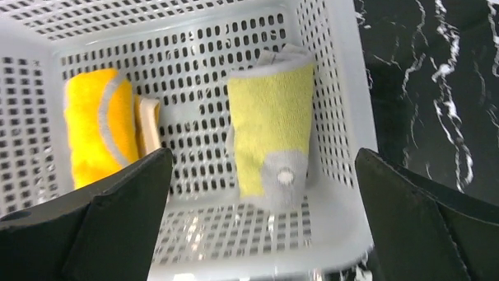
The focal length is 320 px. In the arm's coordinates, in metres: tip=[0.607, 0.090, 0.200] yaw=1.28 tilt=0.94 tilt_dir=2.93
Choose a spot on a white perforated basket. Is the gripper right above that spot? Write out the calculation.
White perforated basket: pixel (176, 6)
Spot straight below the gripper: (281, 147)
Gap right in the picture ≈ -0.108 m
Gap up in the picture ≈ 0.141 m
Picture right, in the arm's axes = (cos(yaw), sin(yaw)) = (cos(1.28), sin(1.28)) = (0.287, 0.958)
Picture up, in the arm's axes = (-sin(yaw), cos(yaw)) = (-0.958, 0.287)
Move = gap right × picture right + gap up × picture up = -0.108 × (0.287, 0.958) + 0.141 × (-0.958, 0.287) = (-0.166, -0.063) m
New position = tip + move = (0.607, 0.090) + (-0.166, -0.063) = (0.441, 0.027) m
Distance to move = √((-0.166)² + (-0.063)²) = 0.178 m
Lined up (within 0.02 m)? 0.178 ≥ 0.02, so no
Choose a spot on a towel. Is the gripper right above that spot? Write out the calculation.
Towel: pixel (272, 94)
Spot straight below the gripper: (281, 147)
Gap right in the picture ≈ -0.006 m
Gap up in the picture ≈ 0.041 m
Picture right, in the arm's axes = (cos(yaw), sin(yaw)) = (cos(1.28), sin(1.28)) = (0.287, 0.958)
Picture up, in the arm's axes = (-sin(yaw), cos(yaw)) = (-0.958, 0.287)
Move = gap right × picture right + gap up × picture up = -0.006 × (0.287, 0.958) + 0.041 × (-0.958, 0.287) = (-0.041, 0.006) m
New position = tip + move = (0.607, 0.090) + (-0.041, 0.006) = (0.566, 0.096) m
Distance to move = √((-0.041)² + 0.006²) = 0.041 m
Lined up (within 0.02 m)? 0.041 ≥ 0.02, so no
